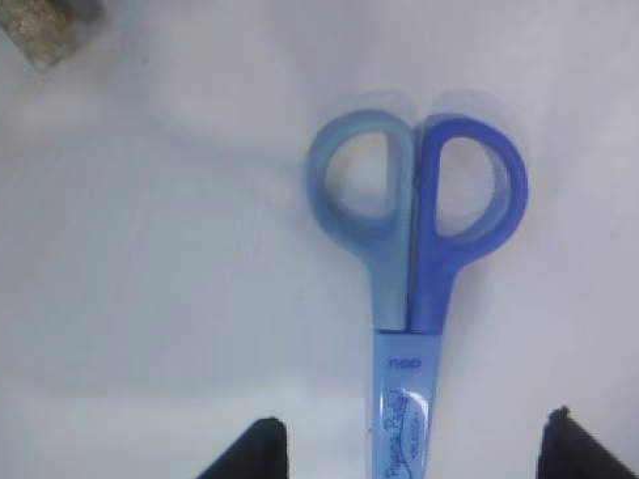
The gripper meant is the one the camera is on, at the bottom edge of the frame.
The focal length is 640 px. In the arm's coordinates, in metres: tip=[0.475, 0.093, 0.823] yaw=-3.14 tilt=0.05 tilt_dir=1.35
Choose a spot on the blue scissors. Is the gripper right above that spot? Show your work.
Blue scissors: at (414, 262)
Where the gripper would land: (414, 339)
Error right in the picture ≈ 0.000 m
Error up in the picture ≈ 0.020 m
Picture right, in the arm's axes = (cos(yaw), sin(yaw)) = (cos(-3.14), sin(-3.14)) = (-1.000, -0.002)
Picture up, in the arm's axes = (-sin(yaw), cos(yaw)) = (0.002, -1.000)
Move = error right × picture right + error up × picture up = 0.000 × (-1.000, -0.002) + 0.020 × (0.002, -1.000) = (0.000, -0.020) m
Target = tip + move = (0.475, 0.093) + (0.000, -0.020) = (0.475, 0.073) m
Distance to move = √(0.000² + (-0.020)²) = 0.02000 m
Lined up (within 0.02 m)? 0.02000 ≥ 0.02, so no
